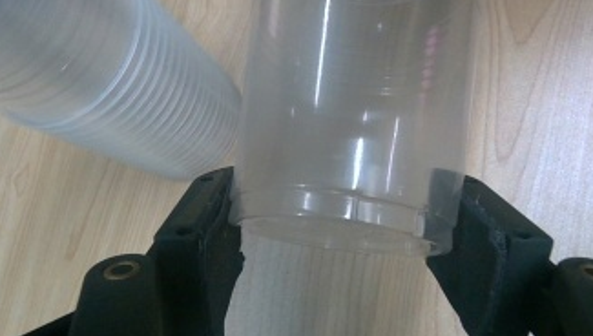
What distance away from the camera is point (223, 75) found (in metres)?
0.208

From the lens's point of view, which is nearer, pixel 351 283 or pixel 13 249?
pixel 351 283

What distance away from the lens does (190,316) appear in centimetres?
7.5

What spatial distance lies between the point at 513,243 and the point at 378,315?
123 mm

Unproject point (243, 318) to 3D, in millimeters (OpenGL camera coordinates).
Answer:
(-27, -76, -196)

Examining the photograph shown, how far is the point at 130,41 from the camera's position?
0.140m

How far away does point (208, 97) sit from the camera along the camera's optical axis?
18.7cm

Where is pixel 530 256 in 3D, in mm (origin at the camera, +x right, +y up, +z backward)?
(42, -16, -70)

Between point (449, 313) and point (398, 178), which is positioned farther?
point (449, 313)

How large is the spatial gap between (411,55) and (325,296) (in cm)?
14.1

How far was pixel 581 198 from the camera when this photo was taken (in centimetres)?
16.8

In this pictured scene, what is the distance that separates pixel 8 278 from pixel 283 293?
182 mm

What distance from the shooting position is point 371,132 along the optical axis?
0.073 meters

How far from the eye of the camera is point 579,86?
7.08 inches

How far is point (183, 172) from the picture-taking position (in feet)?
0.689

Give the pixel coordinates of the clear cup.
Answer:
(354, 105)

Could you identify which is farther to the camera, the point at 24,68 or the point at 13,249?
the point at 13,249
